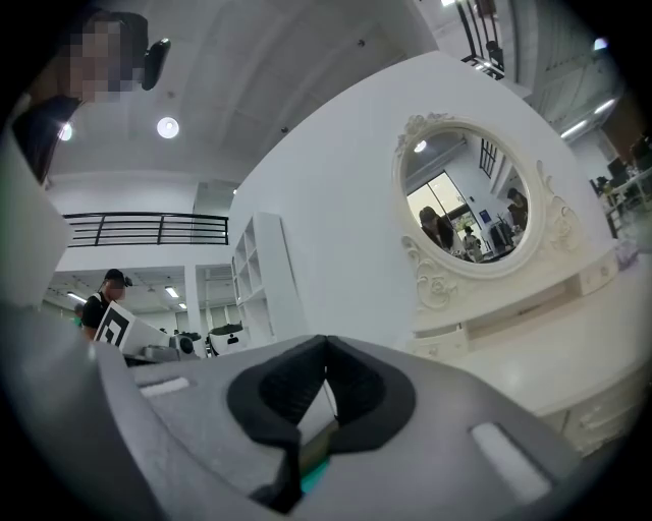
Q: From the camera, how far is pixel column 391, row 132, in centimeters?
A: 60.9 cm
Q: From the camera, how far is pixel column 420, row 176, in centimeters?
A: 56.8 cm
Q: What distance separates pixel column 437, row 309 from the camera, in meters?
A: 0.490 m
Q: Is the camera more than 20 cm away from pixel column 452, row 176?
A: yes
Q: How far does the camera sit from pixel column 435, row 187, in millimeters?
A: 532 mm
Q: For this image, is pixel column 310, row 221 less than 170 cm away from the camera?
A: yes
